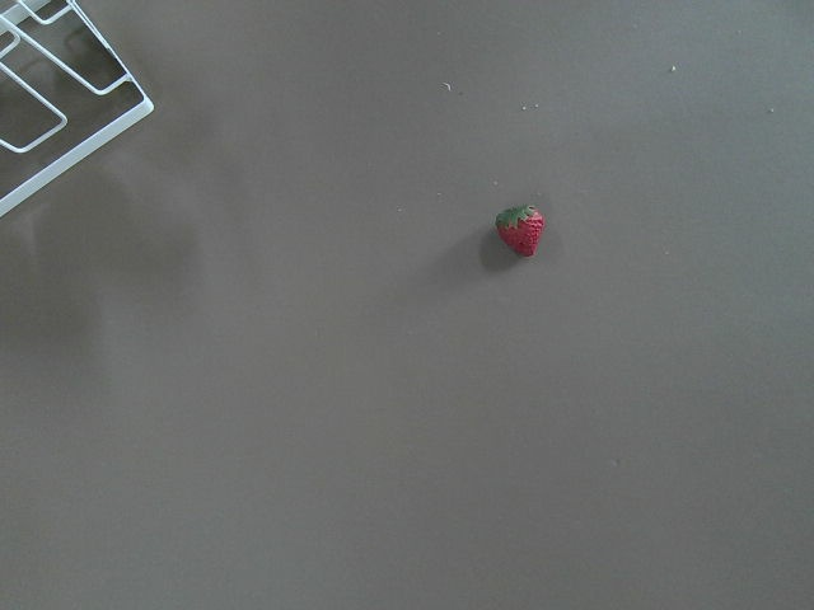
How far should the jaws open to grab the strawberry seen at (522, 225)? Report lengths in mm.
about 32mm
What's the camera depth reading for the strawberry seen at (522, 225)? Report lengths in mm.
about 408mm
